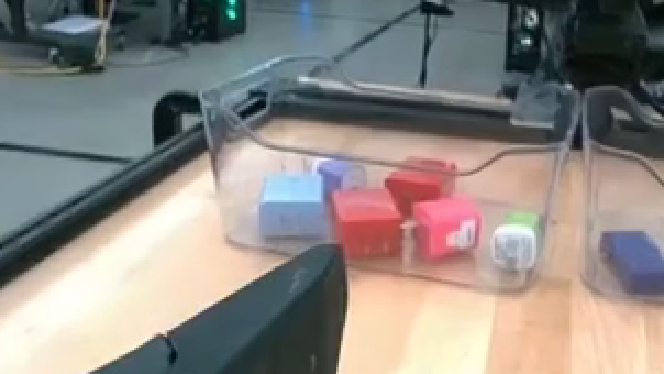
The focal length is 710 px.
Say the depth of the point at 176,62. Roughly is fine. Reply in plain English.
=> About 4.6 m.
What's the extra depth of the point at 64,148 beyond the point at 403,247? Roughly is fine. Reply in plain English.
=> 2.8 m.
From this vantage point, how far off is the point at 658,157? Roughly is fine. Reply in plain English.
=> That's 0.7 m.
What's the distance between the point at 97,108 and the point at 176,62? Roughly is fine. Reply in plain English.
=> Best guess: 1.0 m.
How far from the camera would you say the point at 12,12 is? Roughly is fine. Reply in plain English.
=> It's about 4.6 m away.
